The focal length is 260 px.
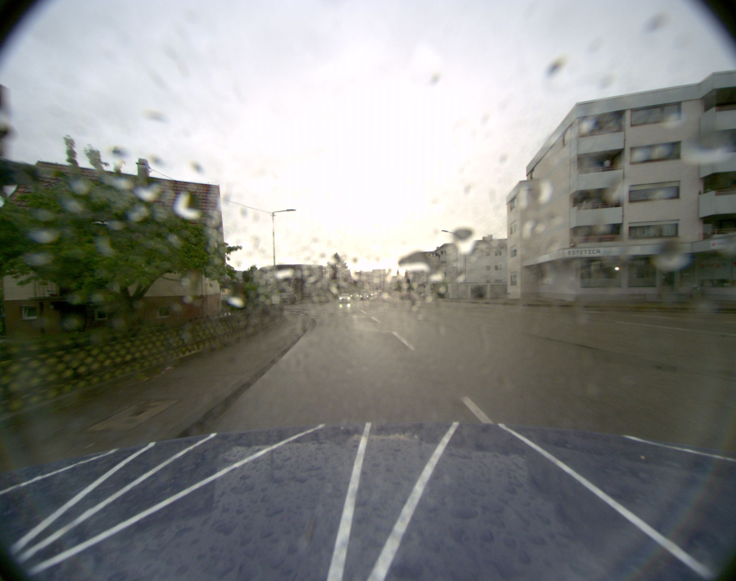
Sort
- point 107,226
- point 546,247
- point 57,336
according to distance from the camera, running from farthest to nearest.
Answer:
1. point 546,247
2. point 57,336
3. point 107,226

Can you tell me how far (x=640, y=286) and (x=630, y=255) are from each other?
318cm

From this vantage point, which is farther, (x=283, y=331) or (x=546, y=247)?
(x=546, y=247)

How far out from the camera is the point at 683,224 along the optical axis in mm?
18438

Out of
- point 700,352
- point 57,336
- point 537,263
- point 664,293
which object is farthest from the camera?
point 537,263

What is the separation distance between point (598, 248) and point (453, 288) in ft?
71.7

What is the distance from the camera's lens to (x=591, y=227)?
21215 millimetres

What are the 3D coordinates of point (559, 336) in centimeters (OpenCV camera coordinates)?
(582, 133, 792)

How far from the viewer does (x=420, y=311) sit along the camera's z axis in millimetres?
18569

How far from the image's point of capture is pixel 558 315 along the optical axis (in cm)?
1318

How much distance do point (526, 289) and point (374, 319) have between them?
21025 mm

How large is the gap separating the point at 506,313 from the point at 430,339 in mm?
9124

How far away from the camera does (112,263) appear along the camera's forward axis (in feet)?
22.5

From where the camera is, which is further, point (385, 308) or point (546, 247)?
point (546, 247)

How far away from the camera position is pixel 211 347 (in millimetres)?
7066

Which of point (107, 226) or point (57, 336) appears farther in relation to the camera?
point (57, 336)

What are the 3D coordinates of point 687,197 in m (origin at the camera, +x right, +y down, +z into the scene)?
(22.54, -6.79, 18.34)

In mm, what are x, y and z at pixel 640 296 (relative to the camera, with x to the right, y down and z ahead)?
(20117, 238, 19180)

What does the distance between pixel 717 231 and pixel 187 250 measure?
32248mm

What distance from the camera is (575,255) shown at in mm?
18765

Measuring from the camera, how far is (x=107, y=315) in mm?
11727

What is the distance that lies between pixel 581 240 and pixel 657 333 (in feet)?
50.2

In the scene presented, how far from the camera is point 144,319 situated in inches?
515
